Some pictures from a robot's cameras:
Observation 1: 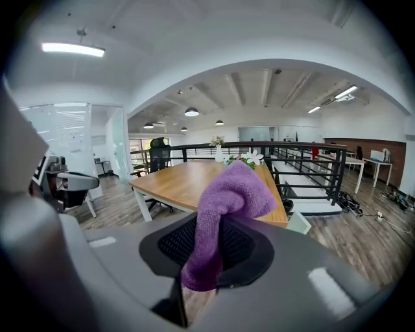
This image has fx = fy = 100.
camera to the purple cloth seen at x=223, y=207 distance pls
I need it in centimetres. 8.8
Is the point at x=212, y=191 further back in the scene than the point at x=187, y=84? no
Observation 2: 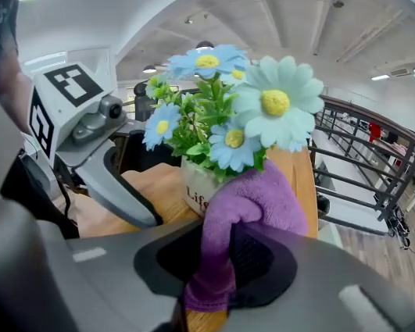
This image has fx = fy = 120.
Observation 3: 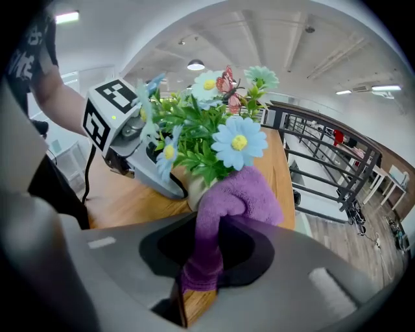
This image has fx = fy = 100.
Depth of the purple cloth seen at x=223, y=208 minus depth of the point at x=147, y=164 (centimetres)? -3.5
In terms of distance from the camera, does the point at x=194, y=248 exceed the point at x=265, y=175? no
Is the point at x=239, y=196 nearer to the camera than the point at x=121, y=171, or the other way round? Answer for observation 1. point at x=239, y=196
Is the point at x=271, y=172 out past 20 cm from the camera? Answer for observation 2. no
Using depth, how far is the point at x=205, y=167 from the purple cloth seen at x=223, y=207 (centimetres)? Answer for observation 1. 85.8
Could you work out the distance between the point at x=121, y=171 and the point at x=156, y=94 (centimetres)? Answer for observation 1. 272.0
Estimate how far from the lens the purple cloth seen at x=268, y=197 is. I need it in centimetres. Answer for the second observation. 8.7
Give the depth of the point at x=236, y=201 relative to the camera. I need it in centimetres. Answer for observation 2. 9.1
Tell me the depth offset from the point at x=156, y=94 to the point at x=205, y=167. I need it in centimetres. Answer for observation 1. -74.9
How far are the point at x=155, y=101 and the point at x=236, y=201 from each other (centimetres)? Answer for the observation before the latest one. 142.7
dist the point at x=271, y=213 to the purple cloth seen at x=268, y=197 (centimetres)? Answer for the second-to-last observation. 1.3
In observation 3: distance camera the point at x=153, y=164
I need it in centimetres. 12.6
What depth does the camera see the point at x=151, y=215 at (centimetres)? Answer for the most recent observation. 13.5
